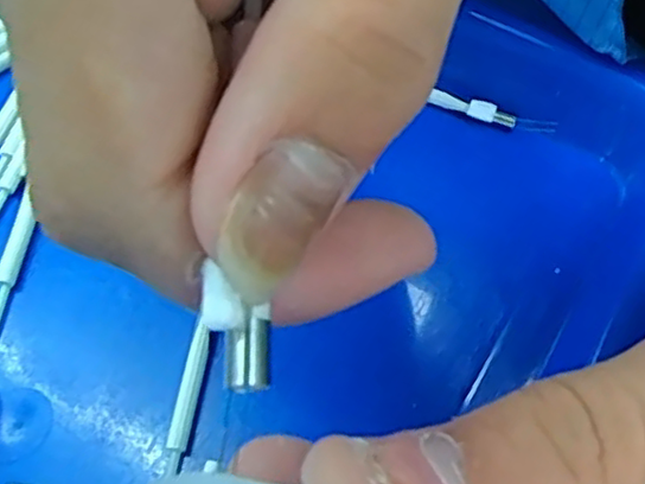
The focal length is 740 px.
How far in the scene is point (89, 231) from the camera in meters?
0.09

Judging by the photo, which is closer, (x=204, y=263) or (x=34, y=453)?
(x=204, y=263)

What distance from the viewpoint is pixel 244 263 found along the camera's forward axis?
0.08 meters

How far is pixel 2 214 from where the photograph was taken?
0.22 m

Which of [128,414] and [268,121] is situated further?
[128,414]

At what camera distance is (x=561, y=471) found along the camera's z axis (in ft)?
0.25

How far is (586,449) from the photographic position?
7.6cm

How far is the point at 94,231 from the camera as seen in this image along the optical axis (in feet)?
0.28

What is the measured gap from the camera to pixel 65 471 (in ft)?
0.61

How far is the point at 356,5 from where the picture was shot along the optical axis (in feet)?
0.26

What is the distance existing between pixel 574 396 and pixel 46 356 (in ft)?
0.52

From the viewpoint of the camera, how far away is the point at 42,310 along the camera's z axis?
21.1cm

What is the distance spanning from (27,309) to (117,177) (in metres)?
0.14

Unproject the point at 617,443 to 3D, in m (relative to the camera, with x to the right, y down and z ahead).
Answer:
(0.031, 0.021, 0.076)

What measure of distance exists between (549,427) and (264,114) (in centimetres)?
4.5

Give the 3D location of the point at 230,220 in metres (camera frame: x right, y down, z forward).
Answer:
(-0.009, -0.002, 0.079)

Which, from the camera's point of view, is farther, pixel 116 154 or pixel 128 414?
pixel 128 414

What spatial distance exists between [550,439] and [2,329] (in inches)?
6.64

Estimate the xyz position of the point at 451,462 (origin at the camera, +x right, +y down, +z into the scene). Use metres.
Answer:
(0.013, 0.022, 0.077)
